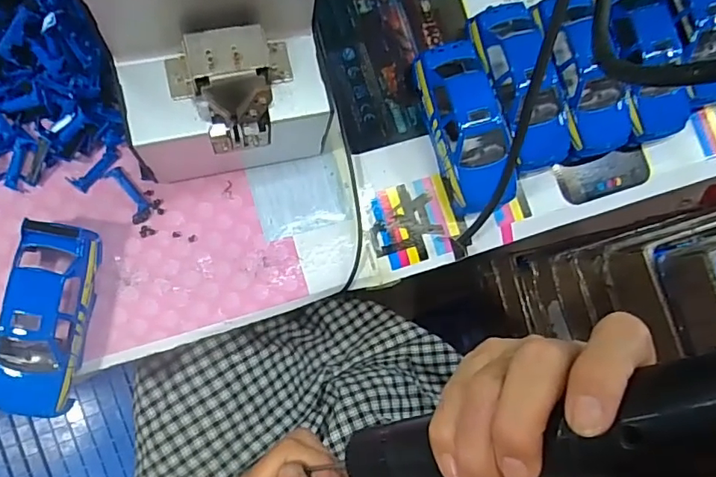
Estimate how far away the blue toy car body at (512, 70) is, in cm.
40.3
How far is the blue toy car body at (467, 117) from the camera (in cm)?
39.5
